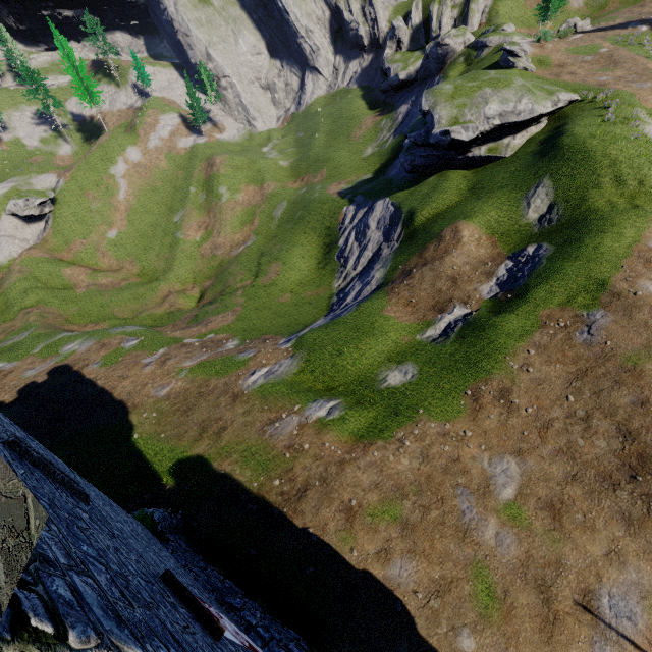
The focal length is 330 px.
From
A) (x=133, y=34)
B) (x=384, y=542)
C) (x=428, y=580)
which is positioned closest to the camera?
(x=428, y=580)

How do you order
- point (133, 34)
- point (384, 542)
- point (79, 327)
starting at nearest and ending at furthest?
point (384, 542) → point (79, 327) → point (133, 34)

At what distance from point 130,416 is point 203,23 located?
266ft

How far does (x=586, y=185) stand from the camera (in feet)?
78.3

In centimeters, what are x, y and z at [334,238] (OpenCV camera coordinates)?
(116, -1166, 4362)

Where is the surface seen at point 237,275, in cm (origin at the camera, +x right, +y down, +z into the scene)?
(-1243, -712, 4600)

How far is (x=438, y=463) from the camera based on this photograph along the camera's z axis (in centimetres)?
1564

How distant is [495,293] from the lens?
2298 centimetres

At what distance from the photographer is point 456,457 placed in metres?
15.7

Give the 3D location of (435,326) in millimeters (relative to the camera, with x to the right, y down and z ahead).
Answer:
(7879, 37, 23453)

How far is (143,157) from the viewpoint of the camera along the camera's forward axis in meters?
62.9

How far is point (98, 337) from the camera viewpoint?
34000 mm

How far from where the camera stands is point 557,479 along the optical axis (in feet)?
45.9

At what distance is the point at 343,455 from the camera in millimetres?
16922

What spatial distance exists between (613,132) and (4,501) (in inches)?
1417

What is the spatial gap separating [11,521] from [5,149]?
9310cm

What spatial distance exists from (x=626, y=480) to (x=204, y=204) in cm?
6292

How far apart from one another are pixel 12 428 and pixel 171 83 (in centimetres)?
8897

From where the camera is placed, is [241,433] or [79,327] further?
[79,327]

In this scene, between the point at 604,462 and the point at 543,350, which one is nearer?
the point at 604,462

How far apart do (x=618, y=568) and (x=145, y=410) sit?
27.2 m

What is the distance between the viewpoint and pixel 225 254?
2066 inches

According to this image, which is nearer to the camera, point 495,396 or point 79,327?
point 495,396
